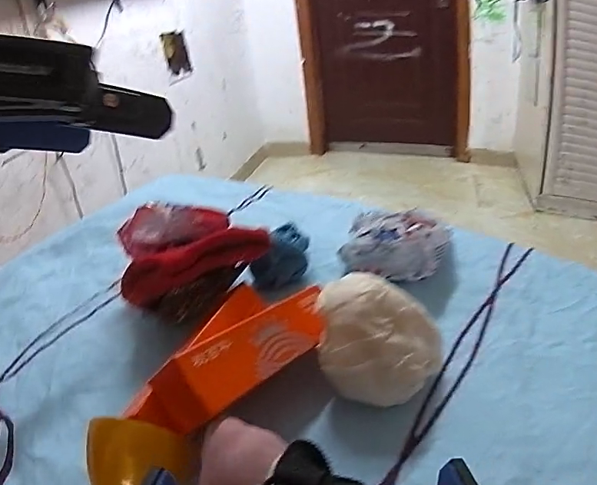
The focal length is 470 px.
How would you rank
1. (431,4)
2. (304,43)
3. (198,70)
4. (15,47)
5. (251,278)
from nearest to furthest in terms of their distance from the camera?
(15,47), (251,278), (198,70), (431,4), (304,43)

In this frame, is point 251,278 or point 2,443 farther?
point 251,278

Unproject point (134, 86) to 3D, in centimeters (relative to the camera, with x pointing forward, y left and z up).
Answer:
(156.4, 57.1, 58.5)

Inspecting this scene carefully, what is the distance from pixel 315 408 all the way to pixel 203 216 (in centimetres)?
12.7

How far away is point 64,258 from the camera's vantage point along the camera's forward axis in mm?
341

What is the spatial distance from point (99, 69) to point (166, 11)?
1.709ft

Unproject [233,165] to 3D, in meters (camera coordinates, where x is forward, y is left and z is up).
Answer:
(2.416, 0.332, 0.407)

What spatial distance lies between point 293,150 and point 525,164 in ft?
4.365

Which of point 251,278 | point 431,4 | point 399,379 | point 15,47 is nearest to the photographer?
point 15,47

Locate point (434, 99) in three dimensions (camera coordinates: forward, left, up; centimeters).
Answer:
(248.8, -73.8, 82.8)

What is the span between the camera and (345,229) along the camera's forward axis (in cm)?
32.4

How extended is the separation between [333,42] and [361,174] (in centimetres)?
78.1

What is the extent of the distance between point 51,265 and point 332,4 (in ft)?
8.080

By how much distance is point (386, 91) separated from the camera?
8.353ft

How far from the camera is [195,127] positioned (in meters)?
2.016

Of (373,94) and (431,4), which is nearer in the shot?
(431,4)

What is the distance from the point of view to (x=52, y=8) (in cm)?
109.8

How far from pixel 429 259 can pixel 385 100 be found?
2.500 metres

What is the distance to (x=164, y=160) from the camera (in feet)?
5.860

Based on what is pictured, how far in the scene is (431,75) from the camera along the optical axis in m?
2.426

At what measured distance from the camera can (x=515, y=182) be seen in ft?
7.498

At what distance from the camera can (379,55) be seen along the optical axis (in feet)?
8.045

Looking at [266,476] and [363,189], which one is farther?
[363,189]
